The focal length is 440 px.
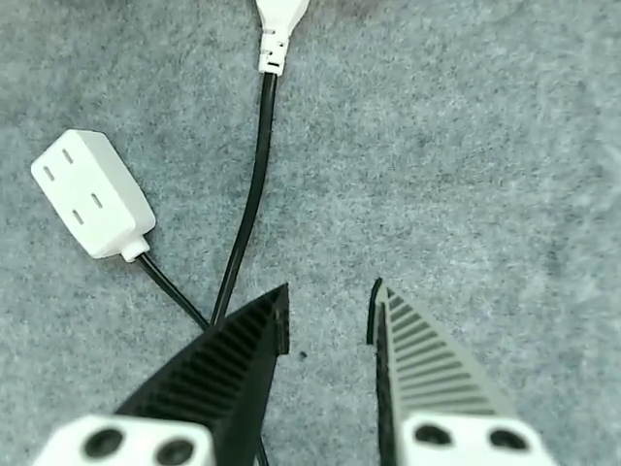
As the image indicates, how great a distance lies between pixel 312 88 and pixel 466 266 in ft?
0.271

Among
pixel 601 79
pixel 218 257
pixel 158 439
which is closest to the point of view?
pixel 158 439

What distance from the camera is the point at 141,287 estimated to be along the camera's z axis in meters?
0.179

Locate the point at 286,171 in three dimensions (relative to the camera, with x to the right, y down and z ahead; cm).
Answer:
(-0.6, -2.1, 16.3)

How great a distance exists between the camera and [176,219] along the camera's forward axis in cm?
17.4

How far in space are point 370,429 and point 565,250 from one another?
94 millimetres

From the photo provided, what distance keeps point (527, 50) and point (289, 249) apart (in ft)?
0.339

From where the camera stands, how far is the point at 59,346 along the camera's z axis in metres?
0.190

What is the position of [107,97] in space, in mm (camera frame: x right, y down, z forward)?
(-77, -52, 175)

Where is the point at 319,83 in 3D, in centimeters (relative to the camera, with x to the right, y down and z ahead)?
(0.6, -5.2, 15.7)

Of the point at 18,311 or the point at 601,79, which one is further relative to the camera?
the point at 18,311

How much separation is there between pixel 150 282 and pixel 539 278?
0.143 meters

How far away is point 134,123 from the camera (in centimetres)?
17.4

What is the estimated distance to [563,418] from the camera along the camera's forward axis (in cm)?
15.1

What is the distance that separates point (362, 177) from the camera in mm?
157

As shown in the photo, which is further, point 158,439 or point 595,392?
point 595,392

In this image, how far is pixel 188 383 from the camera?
90 mm

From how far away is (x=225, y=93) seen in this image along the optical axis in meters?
0.166

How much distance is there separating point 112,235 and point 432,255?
0.114 metres

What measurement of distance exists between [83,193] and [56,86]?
0.055 metres

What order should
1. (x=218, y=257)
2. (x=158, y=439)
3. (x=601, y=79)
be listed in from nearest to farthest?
1. (x=158, y=439)
2. (x=601, y=79)
3. (x=218, y=257)

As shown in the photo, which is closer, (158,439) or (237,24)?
(158,439)

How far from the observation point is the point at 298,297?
0.167 meters
